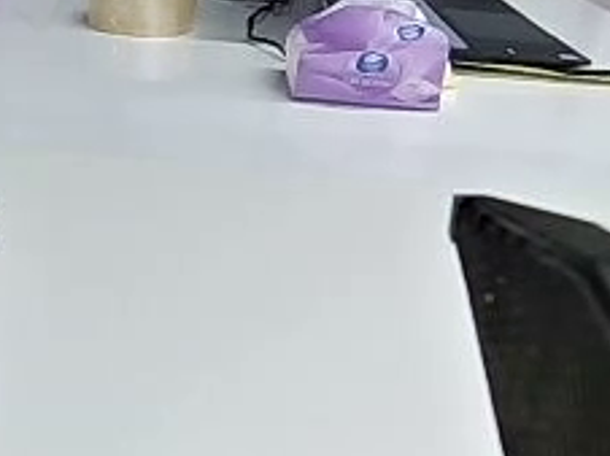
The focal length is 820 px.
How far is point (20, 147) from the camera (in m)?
0.52
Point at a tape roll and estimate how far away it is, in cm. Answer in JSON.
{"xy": [130, 4], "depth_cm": 79.4}
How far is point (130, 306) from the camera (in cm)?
35.8
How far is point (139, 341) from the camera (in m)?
0.33
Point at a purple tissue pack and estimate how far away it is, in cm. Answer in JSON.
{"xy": [368, 49], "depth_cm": 62.5}
